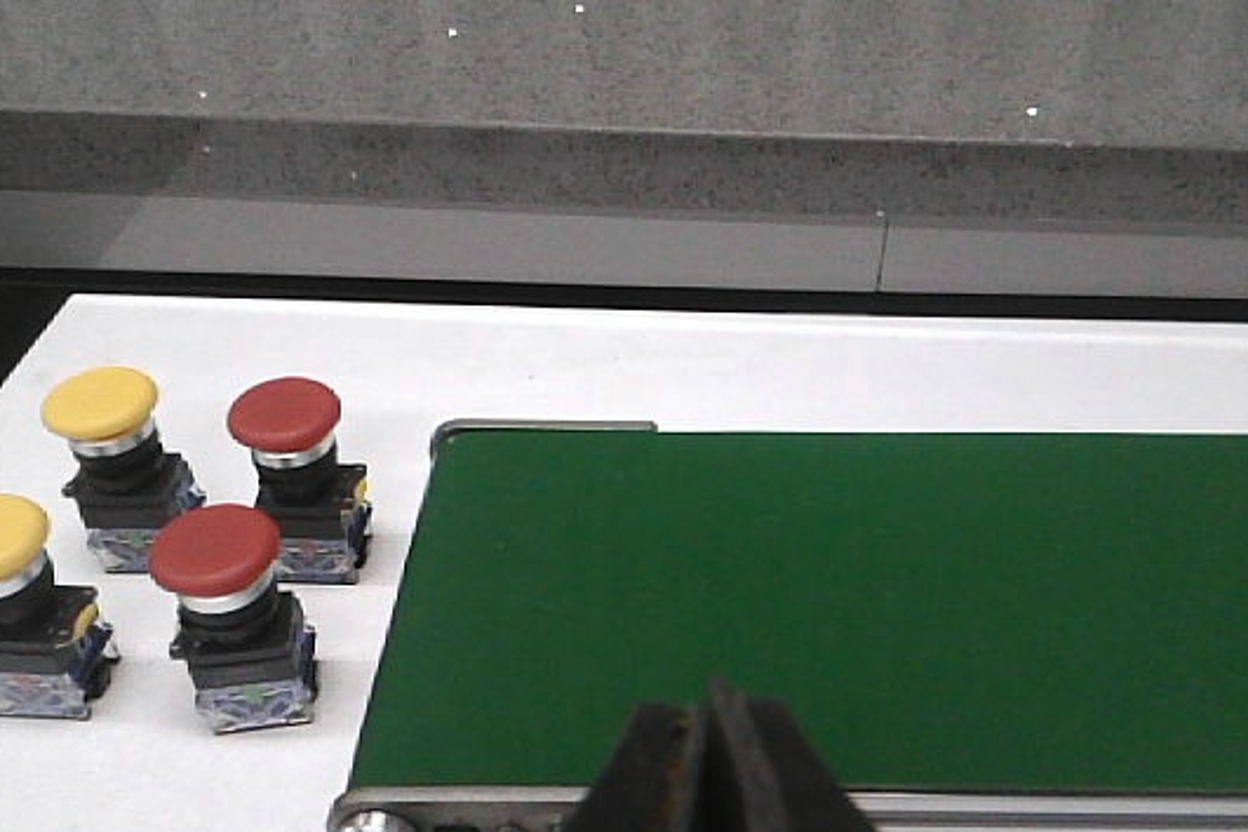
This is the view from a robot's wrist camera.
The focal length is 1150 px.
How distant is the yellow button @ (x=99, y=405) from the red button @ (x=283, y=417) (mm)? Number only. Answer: 64
